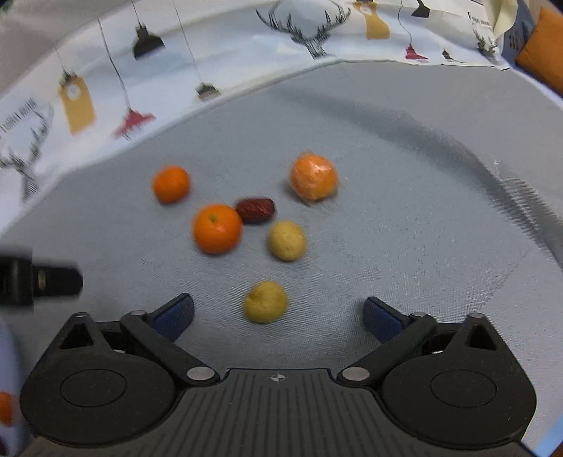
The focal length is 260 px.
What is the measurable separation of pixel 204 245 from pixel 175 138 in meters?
0.20

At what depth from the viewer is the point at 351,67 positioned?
1.226ft

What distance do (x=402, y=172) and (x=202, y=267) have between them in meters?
0.19

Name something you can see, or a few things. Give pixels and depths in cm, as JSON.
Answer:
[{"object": "dark red date", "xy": [256, 210], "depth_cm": 20.0}, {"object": "grey cloth", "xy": [405, 229], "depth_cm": 18.1}]

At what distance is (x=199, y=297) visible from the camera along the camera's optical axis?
0.17 metres

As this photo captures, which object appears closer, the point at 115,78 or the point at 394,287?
the point at 394,287

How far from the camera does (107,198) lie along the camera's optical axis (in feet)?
0.86

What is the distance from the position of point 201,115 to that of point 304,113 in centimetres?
15.0

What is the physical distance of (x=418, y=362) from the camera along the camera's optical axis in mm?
57

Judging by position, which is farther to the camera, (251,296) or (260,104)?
(260,104)

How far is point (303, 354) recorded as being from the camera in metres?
0.14

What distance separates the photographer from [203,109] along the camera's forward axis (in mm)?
348

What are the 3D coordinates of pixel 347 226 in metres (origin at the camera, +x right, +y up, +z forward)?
(0.050, 0.007, 0.191)

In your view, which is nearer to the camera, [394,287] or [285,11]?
[394,287]

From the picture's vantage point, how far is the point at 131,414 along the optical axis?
38 mm

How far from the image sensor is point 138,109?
37.3 cm

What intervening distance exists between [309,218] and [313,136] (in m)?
0.11

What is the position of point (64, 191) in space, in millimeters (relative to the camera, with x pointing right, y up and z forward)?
(-321, 67, 293)
